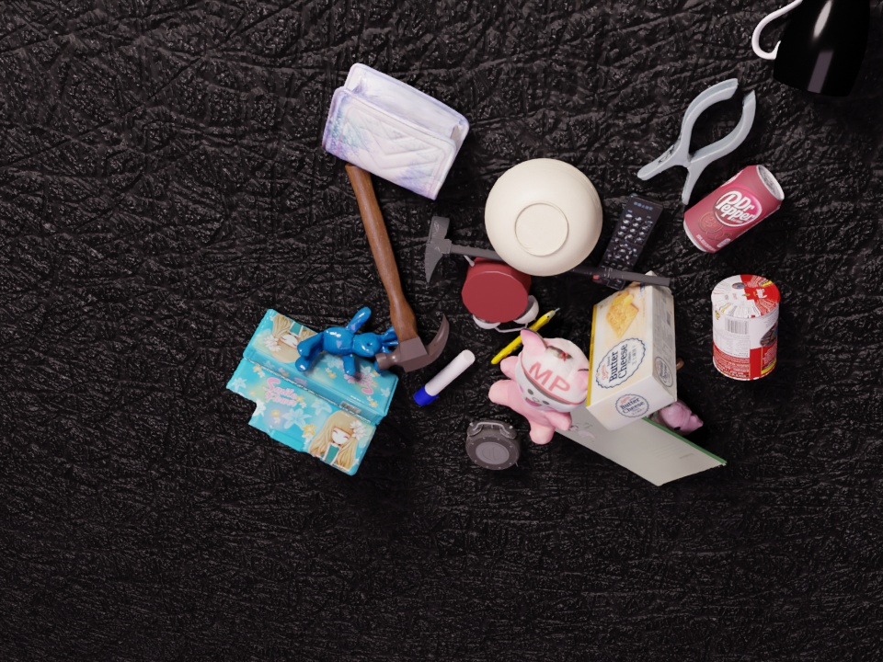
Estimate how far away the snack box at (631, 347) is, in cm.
111.0
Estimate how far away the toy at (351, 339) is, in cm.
126.2
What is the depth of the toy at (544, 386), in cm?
122.3
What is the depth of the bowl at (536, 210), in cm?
104.6
